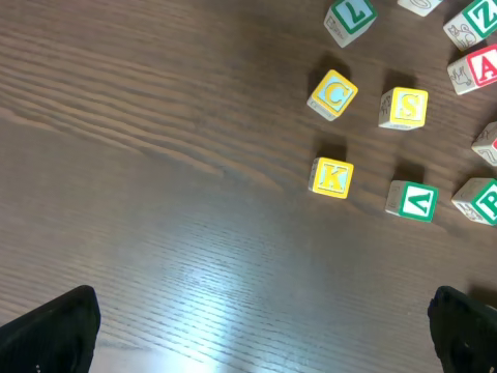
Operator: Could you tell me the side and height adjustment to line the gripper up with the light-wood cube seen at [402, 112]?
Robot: 119 mm to the right, 4 mm up
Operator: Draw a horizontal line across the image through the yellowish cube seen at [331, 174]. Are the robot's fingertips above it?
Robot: no
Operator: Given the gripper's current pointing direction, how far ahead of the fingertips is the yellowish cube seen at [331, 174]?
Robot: 190 mm
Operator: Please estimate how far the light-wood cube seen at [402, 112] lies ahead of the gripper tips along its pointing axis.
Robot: 211 mm
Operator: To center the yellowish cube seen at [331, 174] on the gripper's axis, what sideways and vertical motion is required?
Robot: 60 mm to the right, 44 mm down
